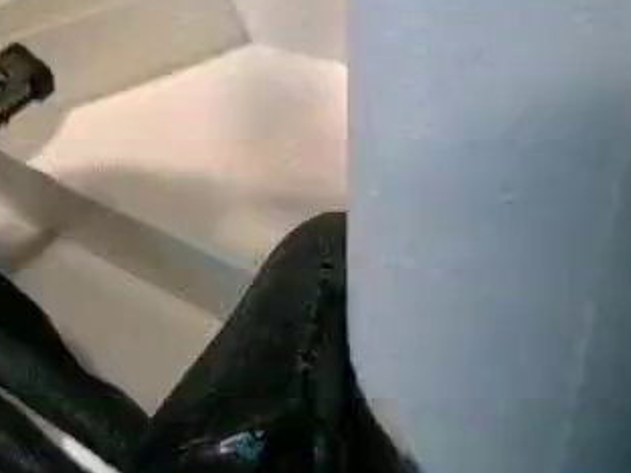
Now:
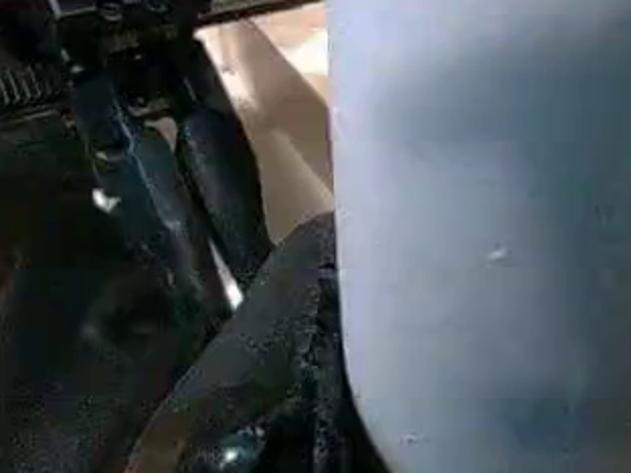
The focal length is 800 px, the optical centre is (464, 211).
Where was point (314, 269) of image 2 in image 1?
on the gripper
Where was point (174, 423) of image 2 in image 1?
on the gripper
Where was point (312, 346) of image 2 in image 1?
on the gripper
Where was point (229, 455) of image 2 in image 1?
on the gripper
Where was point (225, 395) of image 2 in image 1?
on the gripper
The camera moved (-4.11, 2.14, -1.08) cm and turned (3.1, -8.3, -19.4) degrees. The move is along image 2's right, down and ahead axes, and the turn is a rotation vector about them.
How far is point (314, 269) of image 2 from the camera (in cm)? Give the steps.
In image 1: it moves with the camera, so can't triangulate
Depth by eye ~ 8.1 cm
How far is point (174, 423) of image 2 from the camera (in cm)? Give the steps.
In image 1: it moves with the camera, so can't triangulate
Depth by eye ~ 6.3 cm
